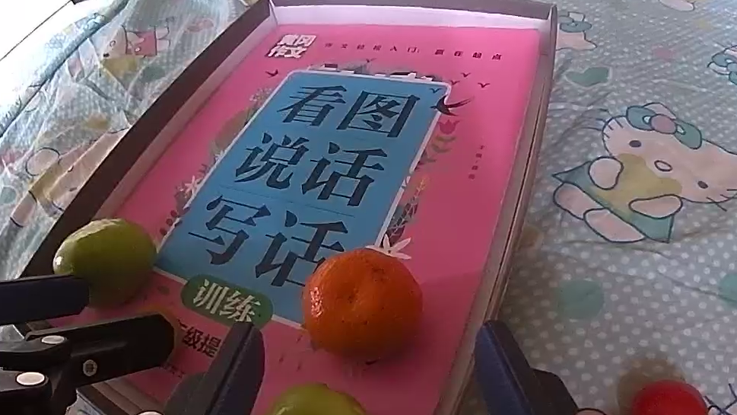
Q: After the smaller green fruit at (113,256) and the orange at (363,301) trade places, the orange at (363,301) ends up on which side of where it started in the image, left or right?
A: left
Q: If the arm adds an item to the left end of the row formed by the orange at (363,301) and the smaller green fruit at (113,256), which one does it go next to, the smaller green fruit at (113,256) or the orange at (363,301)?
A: the smaller green fruit
